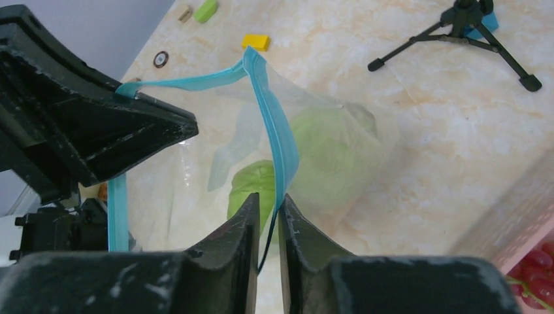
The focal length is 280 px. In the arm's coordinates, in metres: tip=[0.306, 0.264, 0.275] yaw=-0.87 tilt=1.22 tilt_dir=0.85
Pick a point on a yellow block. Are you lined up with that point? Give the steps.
Yellow block: at (255, 38)
Going straight down, the gripper lands at: (345, 231)
Offset right in the image ≈ -0.131 m
Offset up in the image ≈ 0.334 m
Image right, in the arm's axes = (cos(yaw), sin(yaw)) = (cos(-0.87), sin(-0.87)) = (0.645, -0.764)
Image up, in the arm's axes = (-sin(yaw), cos(yaw)) = (0.764, 0.645)
Move = offset right × image right + offset up × image up = -0.131 × (0.645, -0.764) + 0.334 × (0.764, 0.645) = (0.171, 0.316) m
New position = tip + move = (0.306, 0.264) + (0.171, 0.316) = (0.477, 0.580) m
Length of the move = √(0.171² + 0.316²) = 0.359 m
Lined up (within 0.02 m)? 0.359 ≥ 0.02, so no
